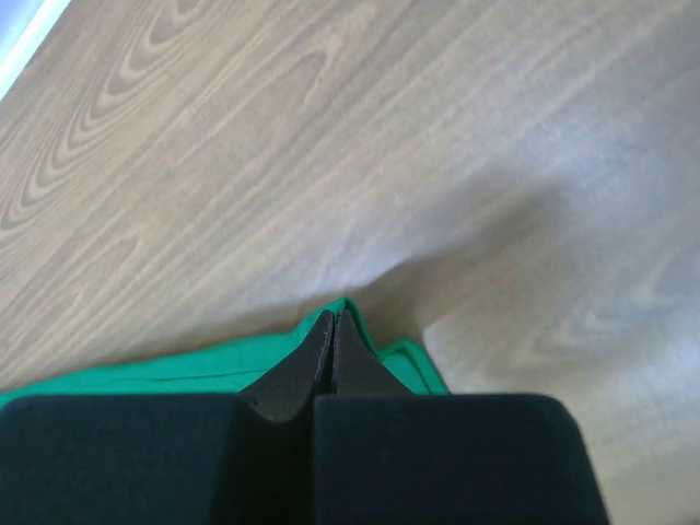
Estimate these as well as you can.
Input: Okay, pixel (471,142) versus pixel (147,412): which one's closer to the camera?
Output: Pixel (147,412).
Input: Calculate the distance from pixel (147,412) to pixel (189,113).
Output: Approx. 8.9 in.
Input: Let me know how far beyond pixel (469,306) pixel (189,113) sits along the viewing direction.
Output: Approx. 1.7 in.
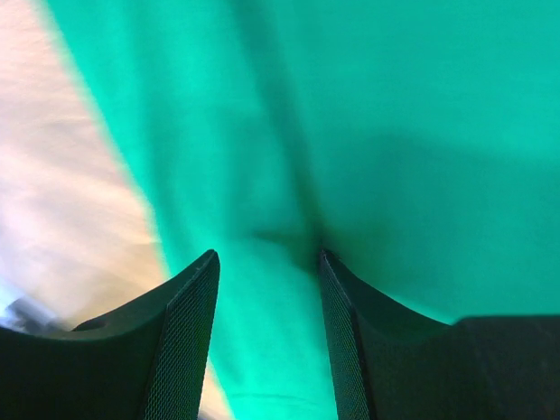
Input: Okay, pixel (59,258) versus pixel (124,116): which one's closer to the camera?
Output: Pixel (124,116).
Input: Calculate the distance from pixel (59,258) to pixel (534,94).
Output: Approx. 14.4 in.
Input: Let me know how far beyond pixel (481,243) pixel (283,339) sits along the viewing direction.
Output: Approx. 3.2 in.
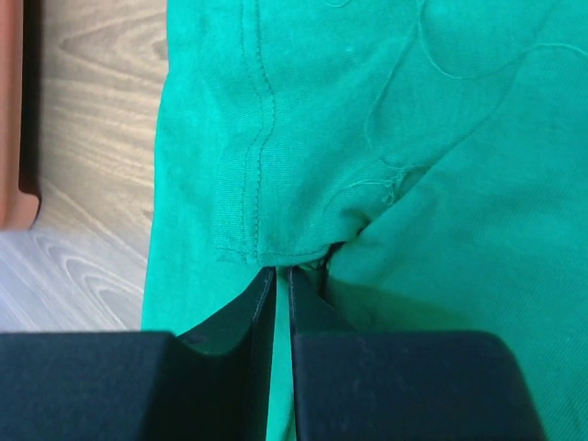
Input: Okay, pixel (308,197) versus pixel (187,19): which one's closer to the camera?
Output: Pixel (308,197).
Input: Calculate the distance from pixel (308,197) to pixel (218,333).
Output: Approx. 2.7 in.
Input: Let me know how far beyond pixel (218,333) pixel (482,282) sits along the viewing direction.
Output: Approx. 1.3 in.
